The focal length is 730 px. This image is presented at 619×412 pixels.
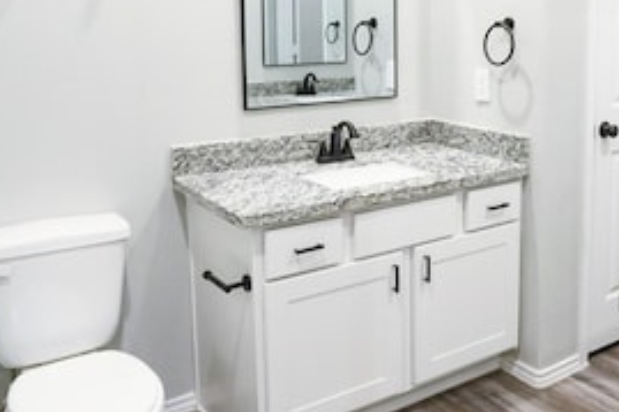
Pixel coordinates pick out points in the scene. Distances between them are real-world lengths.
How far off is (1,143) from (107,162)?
0.30 meters

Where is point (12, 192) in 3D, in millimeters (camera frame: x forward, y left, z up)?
(2342, 857, 59)

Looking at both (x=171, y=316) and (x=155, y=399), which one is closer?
(x=155, y=399)

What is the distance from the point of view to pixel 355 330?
7.86 feet

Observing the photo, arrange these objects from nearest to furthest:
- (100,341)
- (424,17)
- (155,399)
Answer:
(155,399) → (100,341) → (424,17)

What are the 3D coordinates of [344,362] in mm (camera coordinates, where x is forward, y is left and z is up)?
(2396, -124, -479)

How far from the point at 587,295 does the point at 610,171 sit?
0.50 metres

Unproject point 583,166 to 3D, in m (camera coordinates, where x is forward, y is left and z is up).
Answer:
(2.69, -1.06, 0.15)

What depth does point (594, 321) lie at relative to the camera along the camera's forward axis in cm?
290

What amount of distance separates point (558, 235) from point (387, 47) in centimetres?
100

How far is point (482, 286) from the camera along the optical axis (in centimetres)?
262

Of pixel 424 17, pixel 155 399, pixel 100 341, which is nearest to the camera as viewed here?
pixel 155 399

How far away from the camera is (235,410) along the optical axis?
2462 mm

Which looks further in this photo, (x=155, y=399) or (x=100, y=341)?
(x=100, y=341)

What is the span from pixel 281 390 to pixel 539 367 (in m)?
1.04

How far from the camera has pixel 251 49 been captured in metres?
2.59

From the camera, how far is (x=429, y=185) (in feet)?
7.77

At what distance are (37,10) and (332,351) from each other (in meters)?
1.36

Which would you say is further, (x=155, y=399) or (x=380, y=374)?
(x=380, y=374)

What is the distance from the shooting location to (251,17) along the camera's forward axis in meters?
2.56

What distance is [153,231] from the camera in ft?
8.46

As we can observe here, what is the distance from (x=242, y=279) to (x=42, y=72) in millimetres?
866

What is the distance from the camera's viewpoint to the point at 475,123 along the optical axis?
2823mm
